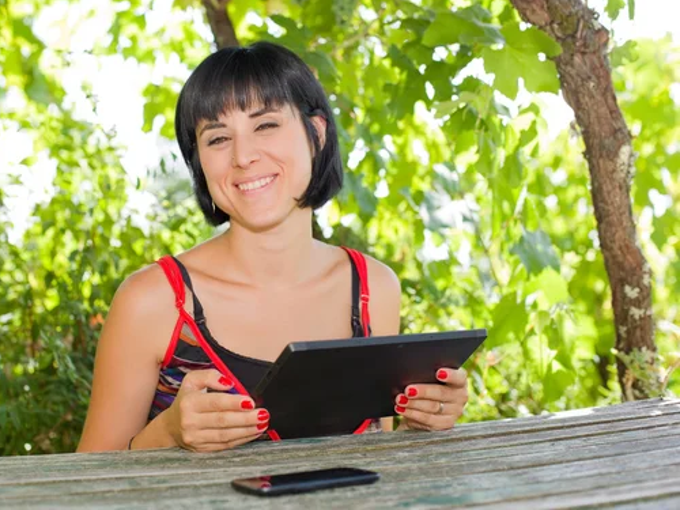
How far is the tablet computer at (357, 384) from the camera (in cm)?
153.6
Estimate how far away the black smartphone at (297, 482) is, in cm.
115.9
